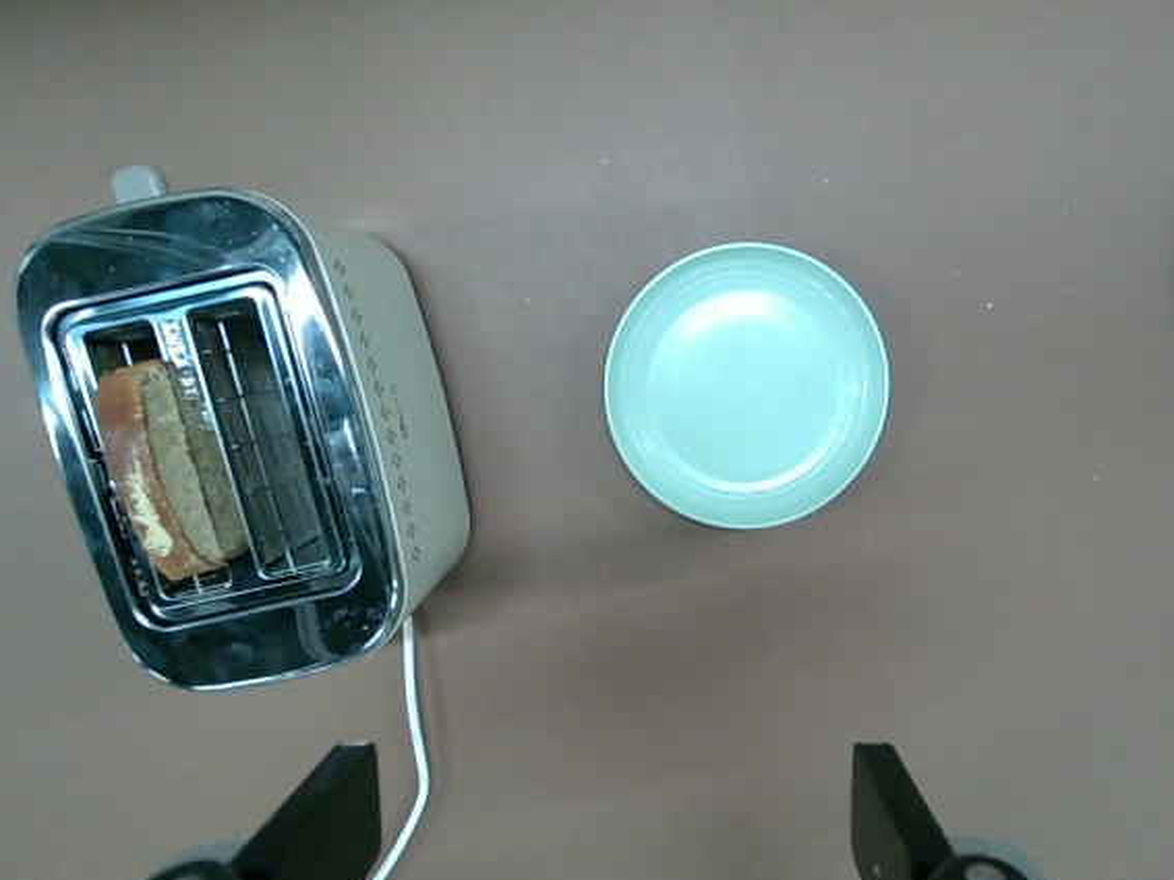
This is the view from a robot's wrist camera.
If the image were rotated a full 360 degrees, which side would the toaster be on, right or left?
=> left
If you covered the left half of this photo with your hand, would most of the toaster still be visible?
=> no
